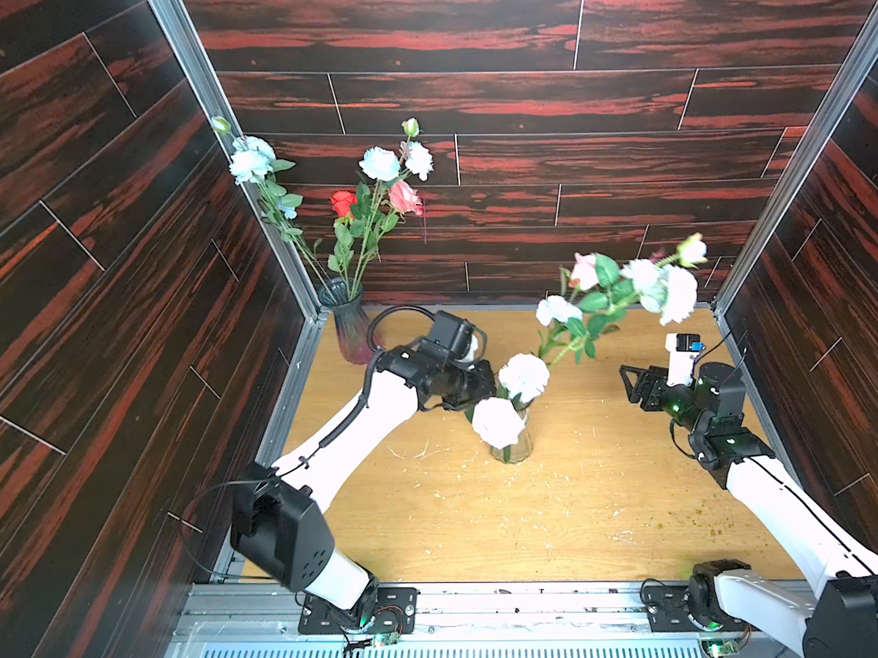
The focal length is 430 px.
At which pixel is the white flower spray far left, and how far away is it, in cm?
(252, 159), 80.7 cm
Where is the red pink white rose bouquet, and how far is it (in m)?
(385, 192), 0.859 m
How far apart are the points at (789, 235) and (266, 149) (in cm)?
117.1
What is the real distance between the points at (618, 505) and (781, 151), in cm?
82.7
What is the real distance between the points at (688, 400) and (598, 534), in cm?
33.7
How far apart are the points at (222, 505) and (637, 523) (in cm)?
83.7
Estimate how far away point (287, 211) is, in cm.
91.8
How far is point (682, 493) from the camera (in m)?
0.891
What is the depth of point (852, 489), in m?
0.801
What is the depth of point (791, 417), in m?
0.967
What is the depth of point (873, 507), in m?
0.755
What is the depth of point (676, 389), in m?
0.719
